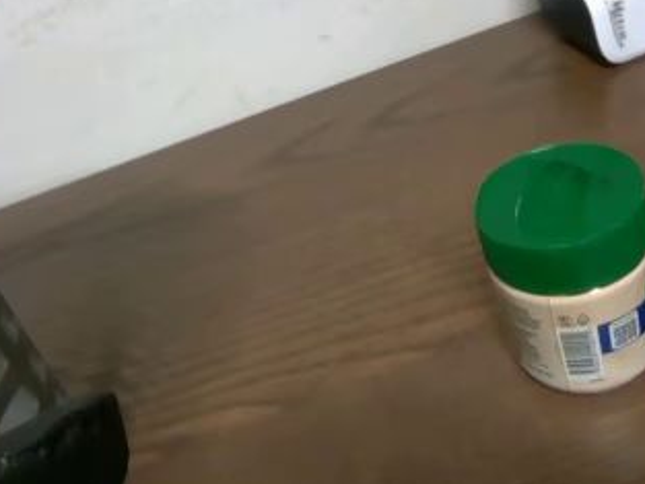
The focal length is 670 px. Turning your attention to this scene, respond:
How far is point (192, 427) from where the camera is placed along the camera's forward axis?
0.347 metres

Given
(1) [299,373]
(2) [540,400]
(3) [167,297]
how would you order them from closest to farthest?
(2) [540,400], (1) [299,373], (3) [167,297]

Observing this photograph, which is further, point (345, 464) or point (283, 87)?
point (283, 87)

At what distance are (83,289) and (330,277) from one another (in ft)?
0.620

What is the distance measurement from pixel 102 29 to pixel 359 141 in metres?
0.233

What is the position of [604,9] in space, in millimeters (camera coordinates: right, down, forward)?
(196, -163, 432)

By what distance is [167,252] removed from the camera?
484mm

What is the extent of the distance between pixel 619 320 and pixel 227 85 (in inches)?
17.36

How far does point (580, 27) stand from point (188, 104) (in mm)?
339

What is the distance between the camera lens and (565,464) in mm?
251

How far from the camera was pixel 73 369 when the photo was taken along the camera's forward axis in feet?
1.379

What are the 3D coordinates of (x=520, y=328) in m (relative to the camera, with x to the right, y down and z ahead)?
(0.079, 0.035, 0.261)

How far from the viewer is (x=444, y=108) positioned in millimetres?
505

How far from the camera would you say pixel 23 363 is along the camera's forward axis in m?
0.283

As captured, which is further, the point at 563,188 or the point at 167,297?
the point at 167,297

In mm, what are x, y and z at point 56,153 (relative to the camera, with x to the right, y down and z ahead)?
(-227, -79, 623)

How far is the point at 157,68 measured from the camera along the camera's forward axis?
1.928ft

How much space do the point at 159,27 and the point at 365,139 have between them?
0.659 ft

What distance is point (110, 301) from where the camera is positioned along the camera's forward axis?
1.513 feet

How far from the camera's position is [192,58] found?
0.584 meters

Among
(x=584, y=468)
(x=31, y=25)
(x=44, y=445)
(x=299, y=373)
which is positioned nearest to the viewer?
(x=44, y=445)

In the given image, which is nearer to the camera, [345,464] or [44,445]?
[44,445]

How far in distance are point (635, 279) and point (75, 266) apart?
403 mm
